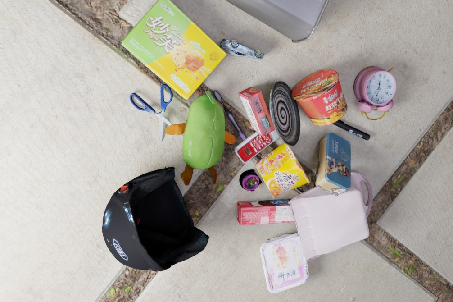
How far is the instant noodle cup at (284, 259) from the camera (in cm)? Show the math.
Opposite edges: (275, 237), (291, 288)
Physical size ≈ 16.4 cm
Size in pixels = √((291 − 275)² + (288 − 237)²) = 53 px
Focal length ≈ 410 px
Depth = focal length × physical size ÷ size in pixels = 410 × 16.4 ÷ 53 = 126.9 cm
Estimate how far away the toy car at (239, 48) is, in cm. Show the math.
Opposite edges: (221, 41), (262, 59)
Physical size ≈ 11.7 cm
Size in pixels = √((262 − 221)² + (59 − 41)²) = 45 px
Depth = focal length × physical size ÷ size in pixels = 410 × 11.7 ÷ 45 = 106.6 cm
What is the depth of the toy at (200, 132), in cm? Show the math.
Opposite edges: (190, 105), (216, 182)
Physical size ≈ 21.3 cm
Size in pixels = √((216 − 190)² + (182 − 105)²) = 81 px
Depth = focal length × physical size ÷ size in pixels = 410 × 21.3 ÷ 81 = 107.8 cm
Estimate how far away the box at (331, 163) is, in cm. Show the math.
Opposite edges: (337, 135), (332, 193)
Physical size ≈ 16.7 cm
Size in pixels = √((337 − 332)² + (193 − 135)²) = 58 px
Depth = focal length × physical size ÷ size in pixels = 410 × 16.7 ÷ 58 = 118.1 cm
